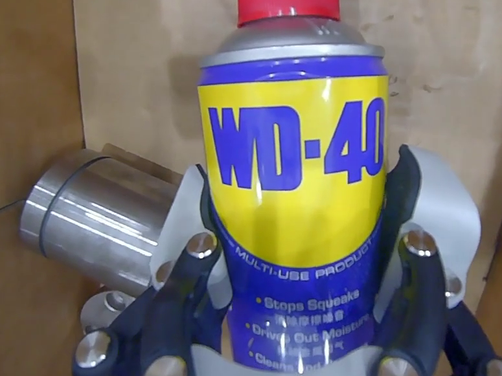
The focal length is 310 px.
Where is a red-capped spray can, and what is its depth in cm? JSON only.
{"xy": [293, 122], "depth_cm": 7.9}
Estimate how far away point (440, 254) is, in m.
0.08
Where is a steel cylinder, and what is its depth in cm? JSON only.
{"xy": [91, 218], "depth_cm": 12.4}
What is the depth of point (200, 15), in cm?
13.4
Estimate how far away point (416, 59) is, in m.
0.13
